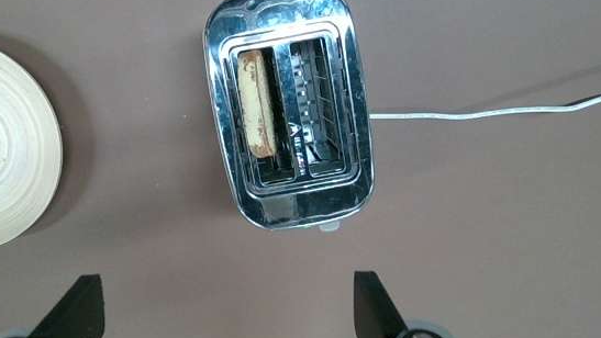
(1) How far apart are the fingertips and the toaster near (280, 44), in centimeters?
Solution: 29.0
